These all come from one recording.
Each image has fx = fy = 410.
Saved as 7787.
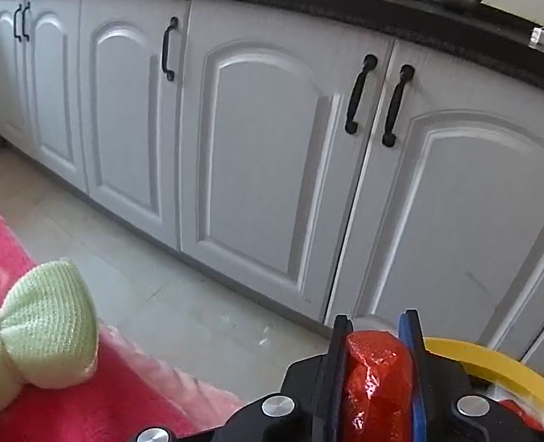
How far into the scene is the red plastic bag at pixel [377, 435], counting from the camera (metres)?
Approximately 0.079 metres.
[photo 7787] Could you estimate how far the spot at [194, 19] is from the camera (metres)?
Approximately 0.680 metres.
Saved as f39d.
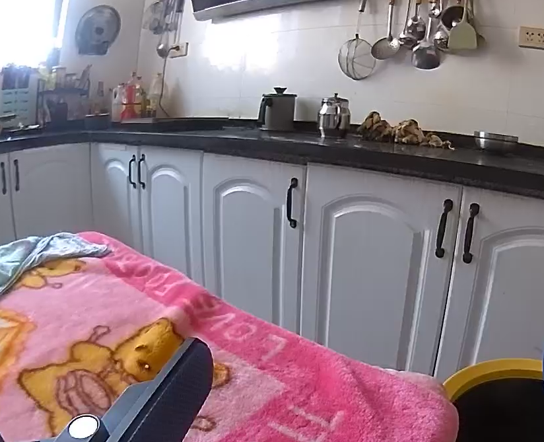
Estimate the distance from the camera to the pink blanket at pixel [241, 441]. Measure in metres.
Approximately 0.300 metres.
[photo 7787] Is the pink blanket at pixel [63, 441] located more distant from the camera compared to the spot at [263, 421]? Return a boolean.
True
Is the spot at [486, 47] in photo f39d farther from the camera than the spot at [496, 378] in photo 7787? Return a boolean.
True
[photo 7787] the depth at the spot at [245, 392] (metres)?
Approximately 0.826 metres.
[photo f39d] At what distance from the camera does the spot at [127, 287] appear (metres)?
Approximately 0.584 metres.
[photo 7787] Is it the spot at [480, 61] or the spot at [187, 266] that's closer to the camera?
The spot at [480, 61].
